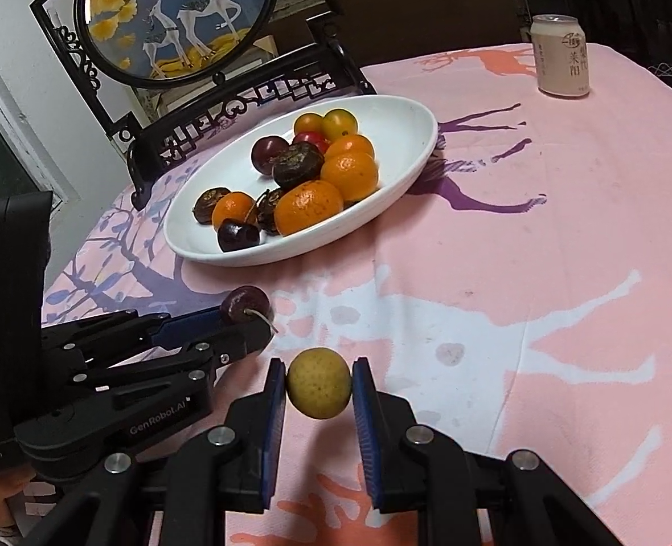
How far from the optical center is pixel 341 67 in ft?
1.482

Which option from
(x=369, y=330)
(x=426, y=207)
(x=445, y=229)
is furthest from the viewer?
(x=426, y=207)

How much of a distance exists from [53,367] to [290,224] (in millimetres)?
157

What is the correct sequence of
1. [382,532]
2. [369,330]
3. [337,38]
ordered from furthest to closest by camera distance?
[337,38] → [369,330] → [382,532]

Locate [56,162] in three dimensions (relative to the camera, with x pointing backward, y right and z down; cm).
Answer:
(-97.5, -106.0, -43.1)

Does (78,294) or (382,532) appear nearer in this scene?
(382,532)

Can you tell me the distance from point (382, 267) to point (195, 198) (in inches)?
8.93

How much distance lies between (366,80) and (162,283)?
0.364 meters

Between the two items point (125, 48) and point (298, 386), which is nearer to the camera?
point (298, 386)

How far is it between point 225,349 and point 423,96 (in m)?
0.370

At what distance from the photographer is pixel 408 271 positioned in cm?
20.2

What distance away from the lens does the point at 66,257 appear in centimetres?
104.3

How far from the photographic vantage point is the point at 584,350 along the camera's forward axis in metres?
0.130

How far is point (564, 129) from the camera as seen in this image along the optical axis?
0.246 m

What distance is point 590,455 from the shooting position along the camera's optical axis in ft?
0.324

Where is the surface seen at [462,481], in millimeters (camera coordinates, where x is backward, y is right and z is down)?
(-61, 27, 44)

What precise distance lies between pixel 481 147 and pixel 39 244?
11.76 inches

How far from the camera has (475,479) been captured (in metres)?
0.067

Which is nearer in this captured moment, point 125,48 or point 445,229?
point 445,229

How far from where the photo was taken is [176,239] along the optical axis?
274mm

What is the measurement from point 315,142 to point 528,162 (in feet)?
0.638

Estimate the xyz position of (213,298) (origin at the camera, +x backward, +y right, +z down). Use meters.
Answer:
(-0.249, -0.090, 0.019)

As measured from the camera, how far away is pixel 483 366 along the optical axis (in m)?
0.147
